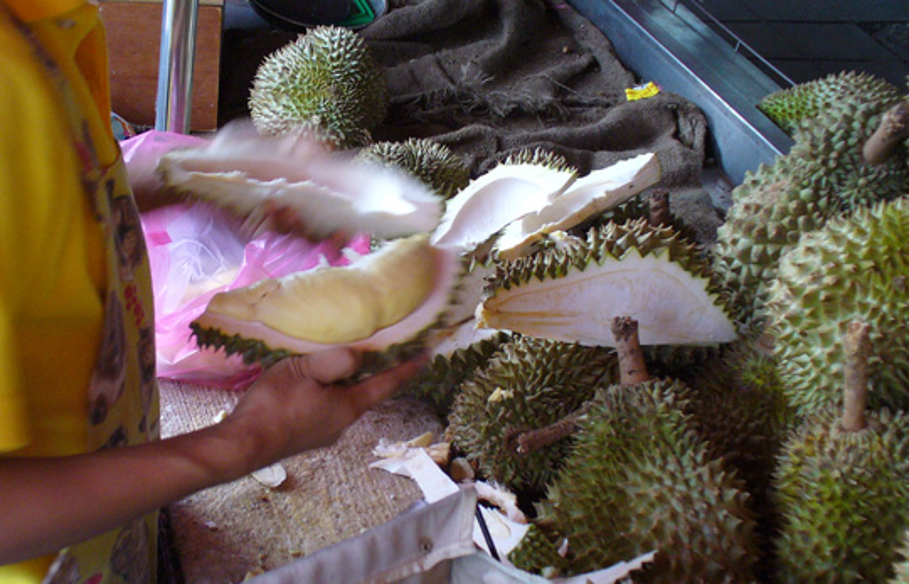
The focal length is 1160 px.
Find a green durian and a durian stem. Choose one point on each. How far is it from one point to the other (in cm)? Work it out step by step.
Green durian: at (339, 305), depth ≈ 89.7 cm
Durian stem: at (855, 377), depth ≈ 90.2 cm
Difference in the image plane ≈ 40.5 cm
Depth difference = 90.2 - 89.7 = 0.5 cm
Total distance = √(difference in the image plane² + depth difference²) = √(40.5² + 0.5²) = 40.5 cm
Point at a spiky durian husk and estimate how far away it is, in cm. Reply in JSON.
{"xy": [596, 265], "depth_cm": 111.8}
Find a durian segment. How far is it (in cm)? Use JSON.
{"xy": [300, 184], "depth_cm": 95.6}
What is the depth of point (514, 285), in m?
1.133
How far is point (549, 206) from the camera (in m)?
1.251
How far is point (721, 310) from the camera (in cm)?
111.7
